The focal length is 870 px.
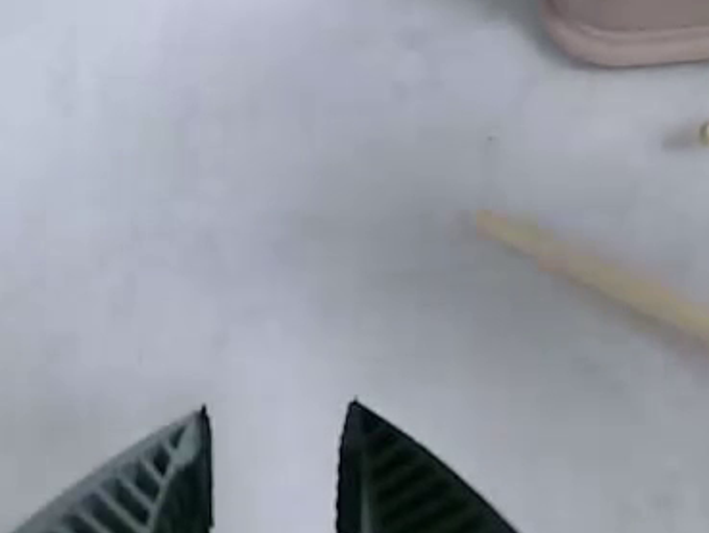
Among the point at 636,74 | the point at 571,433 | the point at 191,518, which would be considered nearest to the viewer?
the point at 191,518

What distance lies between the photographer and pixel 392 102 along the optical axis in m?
0.207

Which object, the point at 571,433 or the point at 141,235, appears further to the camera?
the point at 141,235

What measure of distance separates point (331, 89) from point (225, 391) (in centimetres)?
7.7

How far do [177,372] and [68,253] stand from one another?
4.3cm

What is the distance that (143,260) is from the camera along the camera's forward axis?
0.662 feet

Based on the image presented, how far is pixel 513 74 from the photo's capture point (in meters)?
0.204

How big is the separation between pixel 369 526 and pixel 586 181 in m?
0.109

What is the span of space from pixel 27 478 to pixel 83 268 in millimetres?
50

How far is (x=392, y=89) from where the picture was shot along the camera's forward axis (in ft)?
0.682

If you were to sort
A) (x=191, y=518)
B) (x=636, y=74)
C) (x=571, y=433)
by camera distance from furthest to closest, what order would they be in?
(x=636, y=74)
(x=571, y=433)
(x=191, y=518)

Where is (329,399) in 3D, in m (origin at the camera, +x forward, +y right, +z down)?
(0.184, -0.005, 0.028)

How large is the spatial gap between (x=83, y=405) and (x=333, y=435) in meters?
0.058

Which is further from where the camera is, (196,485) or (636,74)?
(636,74)

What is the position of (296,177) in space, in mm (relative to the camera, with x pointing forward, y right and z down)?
(204, -14, -21)

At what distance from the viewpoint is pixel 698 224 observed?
0.611 feet

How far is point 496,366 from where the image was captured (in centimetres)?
18.2

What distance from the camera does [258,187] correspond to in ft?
0.669

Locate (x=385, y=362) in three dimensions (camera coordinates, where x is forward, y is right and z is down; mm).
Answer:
(185, 6, 20)

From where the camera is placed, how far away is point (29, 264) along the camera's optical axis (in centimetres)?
20.6

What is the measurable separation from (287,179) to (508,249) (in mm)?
53

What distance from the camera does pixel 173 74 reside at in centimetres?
21.9

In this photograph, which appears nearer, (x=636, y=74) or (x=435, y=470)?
(x=435, y=470)
